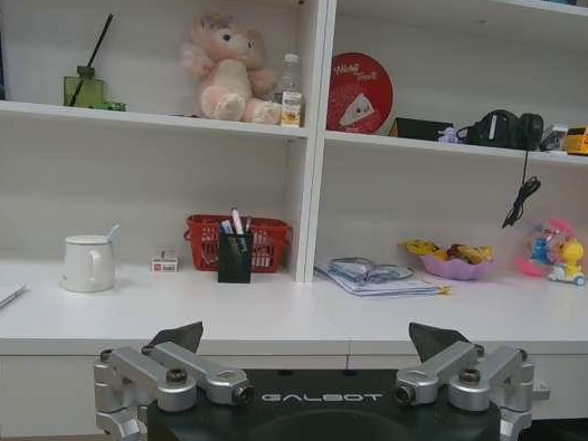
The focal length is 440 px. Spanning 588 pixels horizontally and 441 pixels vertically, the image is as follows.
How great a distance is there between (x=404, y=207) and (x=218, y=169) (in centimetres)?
53.6

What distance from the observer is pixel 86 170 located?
1093mm

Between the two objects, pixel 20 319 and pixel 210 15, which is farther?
pixel 210 15

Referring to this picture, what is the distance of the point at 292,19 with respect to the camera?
113.6cm

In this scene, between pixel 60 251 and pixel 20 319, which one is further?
pixel 60 251

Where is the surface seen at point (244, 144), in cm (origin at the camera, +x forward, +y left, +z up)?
(115.6, 13.2, 20.0)

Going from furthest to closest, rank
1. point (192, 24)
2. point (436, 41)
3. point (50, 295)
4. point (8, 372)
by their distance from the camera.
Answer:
point (436, 41)
point (192, 24)
point (50, 295)
point (8, 372)

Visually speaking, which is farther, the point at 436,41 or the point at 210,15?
the point at 436,41

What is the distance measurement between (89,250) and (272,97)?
0.555 m

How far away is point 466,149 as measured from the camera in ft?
3.361

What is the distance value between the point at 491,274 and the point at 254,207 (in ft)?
2.310

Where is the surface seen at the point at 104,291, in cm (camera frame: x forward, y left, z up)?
(80.4, 35.4, -13.4)

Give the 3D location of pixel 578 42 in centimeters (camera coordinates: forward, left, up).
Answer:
(123.2, -78.9, 49.4)

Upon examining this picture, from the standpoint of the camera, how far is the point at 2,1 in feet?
3.307

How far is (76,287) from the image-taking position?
783mm

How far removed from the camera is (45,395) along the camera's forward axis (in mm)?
592

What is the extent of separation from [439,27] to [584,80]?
506mm

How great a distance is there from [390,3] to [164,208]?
0.755 meters

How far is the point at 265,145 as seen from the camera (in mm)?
1167

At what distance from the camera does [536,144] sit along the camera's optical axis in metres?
1.087

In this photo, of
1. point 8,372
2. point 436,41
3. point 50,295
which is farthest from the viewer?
point 436,41

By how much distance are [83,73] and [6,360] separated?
2.335ft

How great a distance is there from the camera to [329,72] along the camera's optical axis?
36.43 inches
